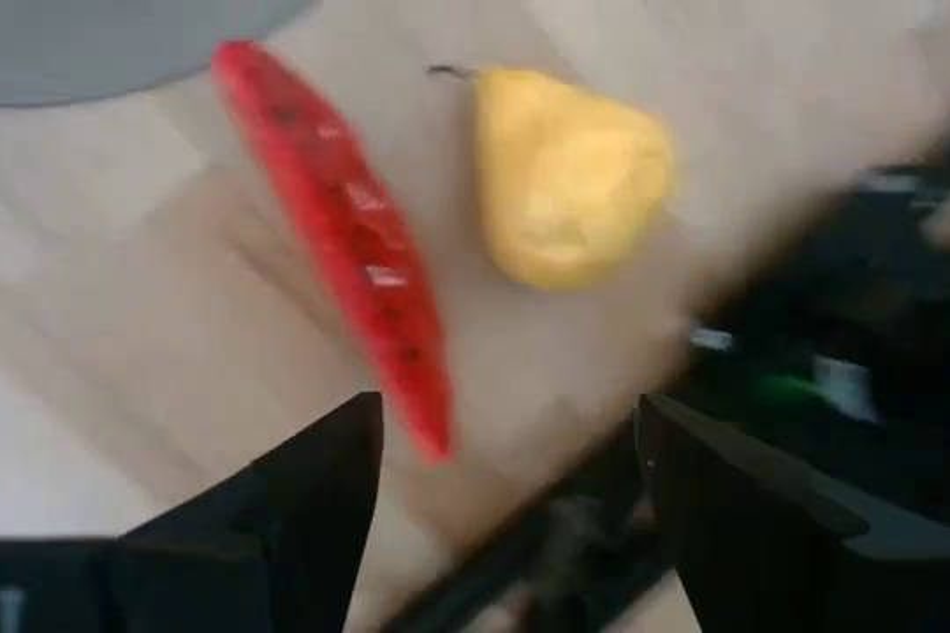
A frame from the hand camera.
To bring the tool in line with the red chili, nudge it left.
Distance from the claw tips to the yellow pear is estimated at 0.111 m.
Projected onto the approach axis, the distance from the fingertips to the red chili comes to 0.086 m.
On the wrist cam picture, the red chili is away from where the fingers aim, vertically, by 0.003 m up.
